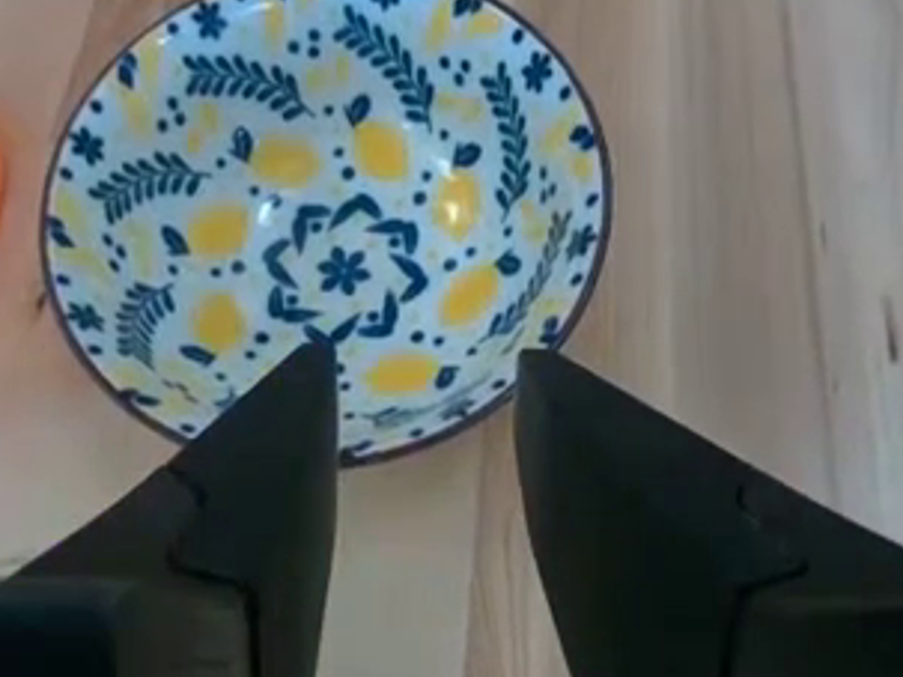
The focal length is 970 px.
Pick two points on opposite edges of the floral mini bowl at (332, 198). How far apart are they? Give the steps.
Physical size ≈ 12.1 cm
Edge pixels: (48, 169), (606, 246)
Size in pixels = √((606 − 48)² + (246 − 169)²) = 563 px
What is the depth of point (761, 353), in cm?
22.9
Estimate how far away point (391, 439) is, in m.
0.183
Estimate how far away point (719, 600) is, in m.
0.061
